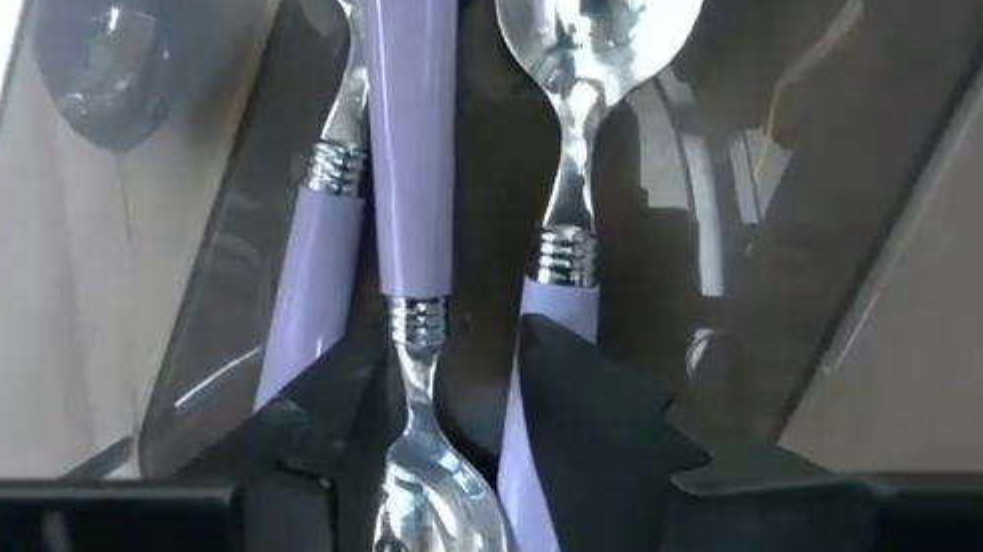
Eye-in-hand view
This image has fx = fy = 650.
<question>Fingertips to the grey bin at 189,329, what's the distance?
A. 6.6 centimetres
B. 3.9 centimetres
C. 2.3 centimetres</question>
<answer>A. 6.6 centimetres</answer>
